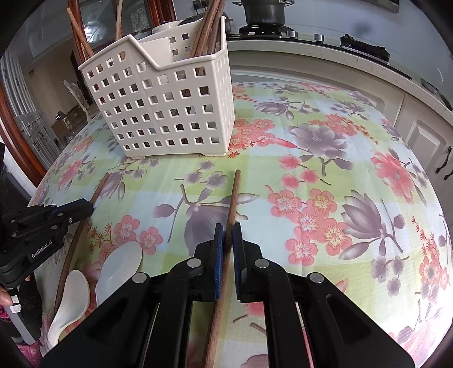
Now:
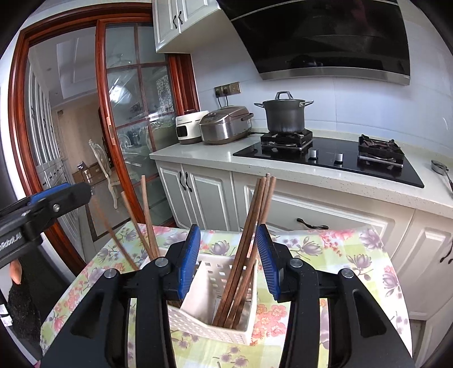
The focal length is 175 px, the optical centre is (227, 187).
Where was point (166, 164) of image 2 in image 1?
hidden
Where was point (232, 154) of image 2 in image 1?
hidden
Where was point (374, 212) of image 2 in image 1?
[361, 88]
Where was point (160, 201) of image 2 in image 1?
hidden
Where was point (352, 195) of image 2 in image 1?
[335, 65]
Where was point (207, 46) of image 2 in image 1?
out of view
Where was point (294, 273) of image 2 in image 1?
on the gripper
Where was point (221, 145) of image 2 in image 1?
hidden
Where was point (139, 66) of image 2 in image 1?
out of view
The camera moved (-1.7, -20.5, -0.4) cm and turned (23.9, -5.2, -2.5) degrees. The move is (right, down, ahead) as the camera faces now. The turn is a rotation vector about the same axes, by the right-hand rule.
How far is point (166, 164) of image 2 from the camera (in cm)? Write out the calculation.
In image 1: hidden, so can't triangulate
Depth by eye: about 114.4 cm
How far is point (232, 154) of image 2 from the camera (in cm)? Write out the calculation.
In image 1: hidden, so can't triangulate
Depth by eye: about 80.7 cm
